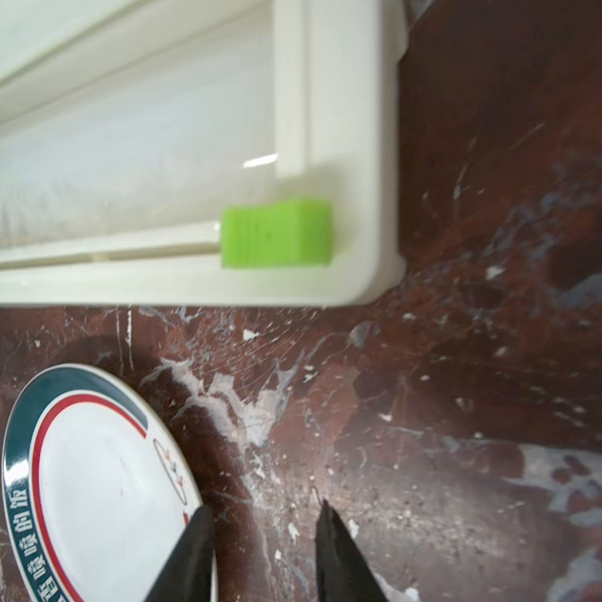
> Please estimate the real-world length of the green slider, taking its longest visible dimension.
2.1 cm
